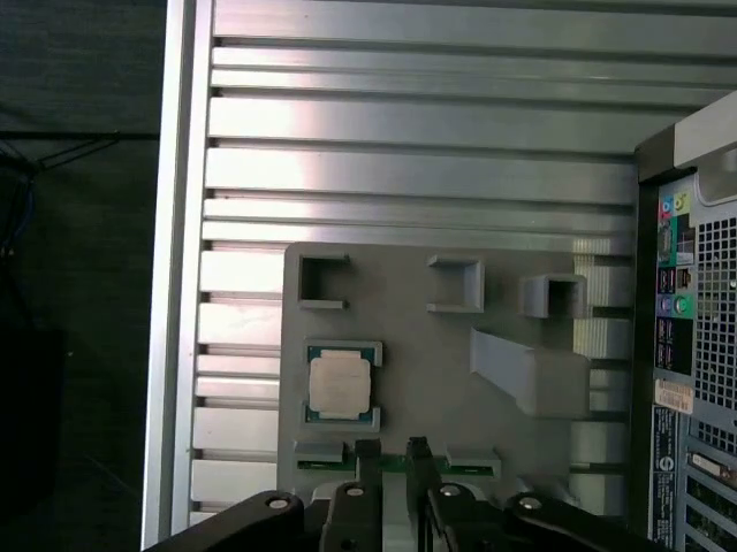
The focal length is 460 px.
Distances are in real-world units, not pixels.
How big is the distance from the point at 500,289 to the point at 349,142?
161mm

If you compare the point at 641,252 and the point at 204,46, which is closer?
the point at 641,252

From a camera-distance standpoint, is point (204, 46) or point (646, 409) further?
point (204, 46)

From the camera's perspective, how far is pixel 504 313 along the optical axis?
13.46 inches

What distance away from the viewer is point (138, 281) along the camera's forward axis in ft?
3.965

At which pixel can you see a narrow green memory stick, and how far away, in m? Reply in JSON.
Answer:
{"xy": [393, 462], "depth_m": 0.326}

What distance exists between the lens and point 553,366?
20.1 cm

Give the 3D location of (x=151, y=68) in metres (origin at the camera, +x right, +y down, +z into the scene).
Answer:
(-0.583, -0.577, 1.229)

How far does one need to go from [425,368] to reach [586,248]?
154 millimetres

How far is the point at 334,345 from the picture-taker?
330 millimetres

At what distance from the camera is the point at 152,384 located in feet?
1.137

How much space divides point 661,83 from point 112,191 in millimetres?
1262

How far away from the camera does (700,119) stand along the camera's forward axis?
272 mm

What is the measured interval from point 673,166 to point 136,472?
1.332m

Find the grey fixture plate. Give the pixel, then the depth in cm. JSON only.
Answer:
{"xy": [427, 391], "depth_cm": 34.0}

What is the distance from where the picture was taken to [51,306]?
1.209 m

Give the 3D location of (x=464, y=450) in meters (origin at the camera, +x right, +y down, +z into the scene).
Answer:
(0.072, 0.125, 0.335)

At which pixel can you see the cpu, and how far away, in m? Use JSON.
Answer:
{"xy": [341, 384], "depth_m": 0.326}

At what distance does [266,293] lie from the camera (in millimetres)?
351

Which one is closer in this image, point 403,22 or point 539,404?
point 539,404

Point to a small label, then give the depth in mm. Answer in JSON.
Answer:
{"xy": [674, 397], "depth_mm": 306}
